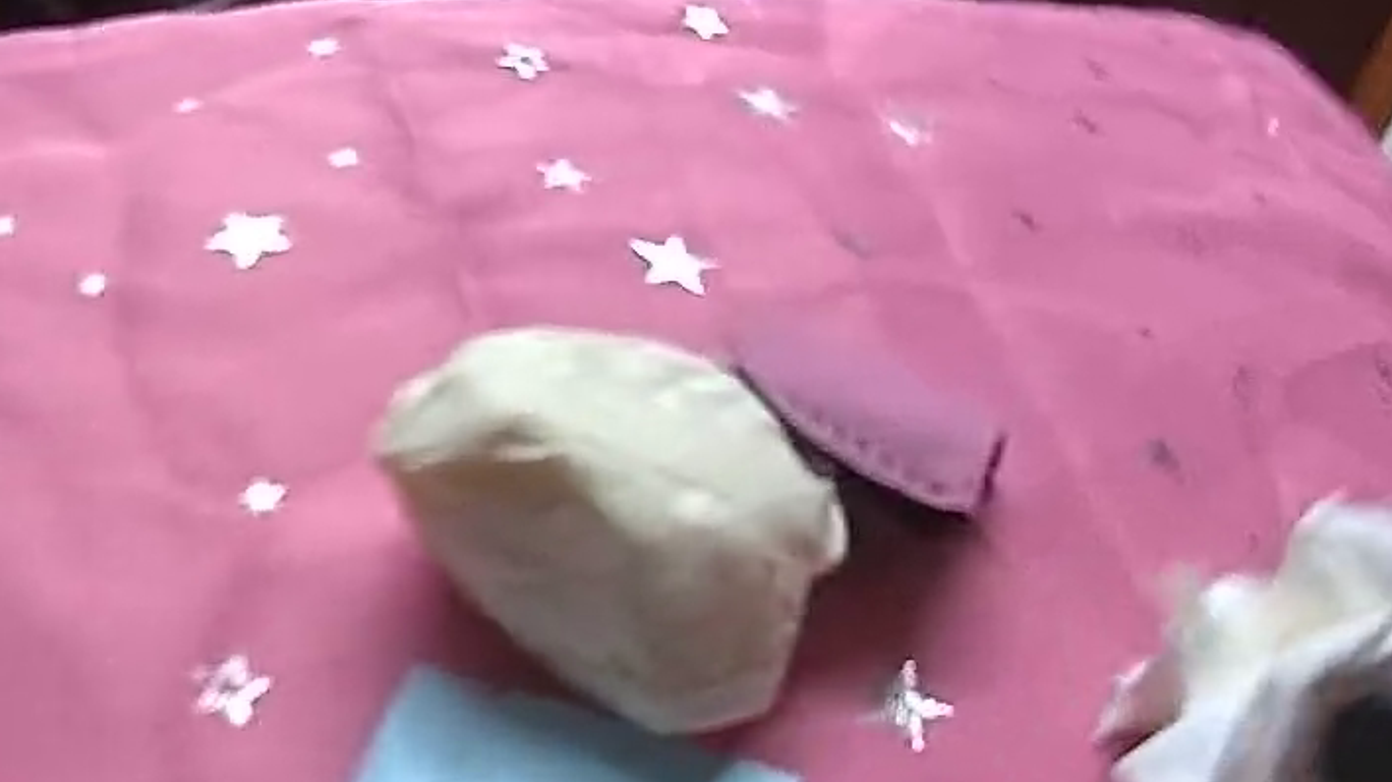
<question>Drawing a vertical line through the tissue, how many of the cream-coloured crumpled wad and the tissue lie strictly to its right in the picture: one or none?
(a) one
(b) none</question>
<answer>(b) none</answer>
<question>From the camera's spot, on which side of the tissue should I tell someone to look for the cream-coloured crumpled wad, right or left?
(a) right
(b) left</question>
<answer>(b) left</answer>
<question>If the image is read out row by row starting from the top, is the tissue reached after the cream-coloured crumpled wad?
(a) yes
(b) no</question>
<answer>(a) yes</answer>
